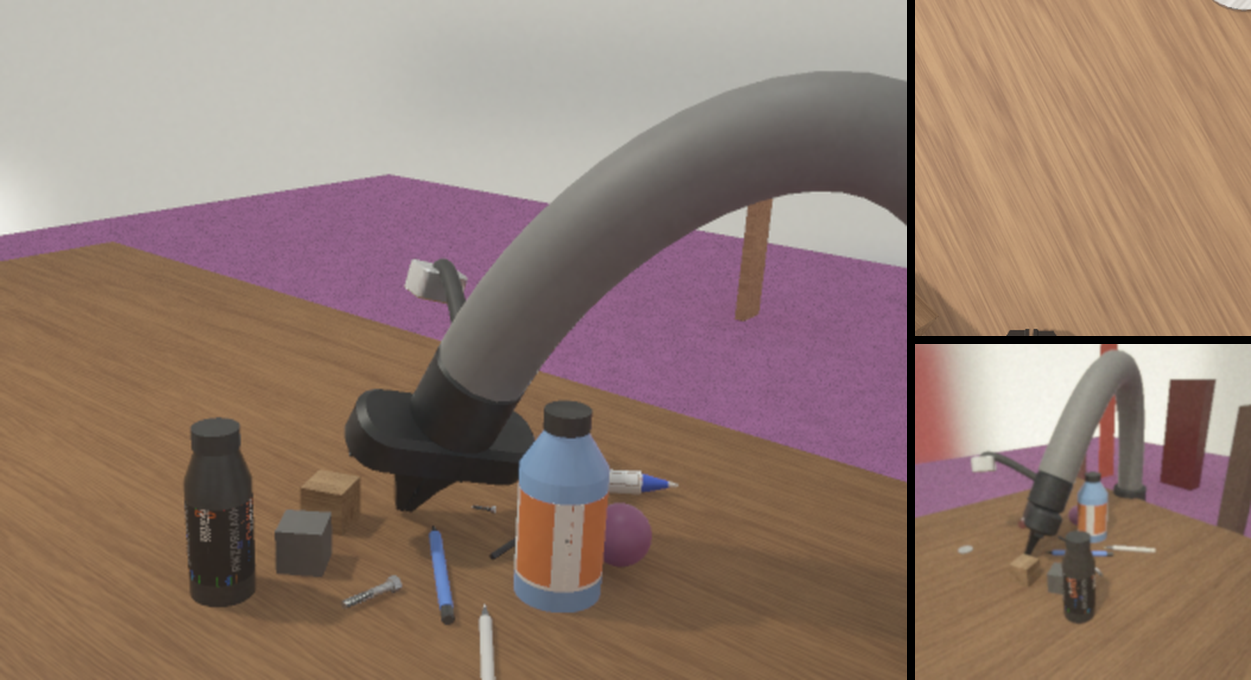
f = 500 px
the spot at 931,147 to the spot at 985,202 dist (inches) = 1.0
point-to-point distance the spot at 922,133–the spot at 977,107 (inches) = 0.8
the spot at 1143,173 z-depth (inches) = 5.8
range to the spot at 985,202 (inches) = 6.1
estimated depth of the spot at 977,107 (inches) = 6.1
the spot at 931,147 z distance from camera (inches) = 6.2
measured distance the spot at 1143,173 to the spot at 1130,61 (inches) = 1.3
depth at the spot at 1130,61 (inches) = 5.8
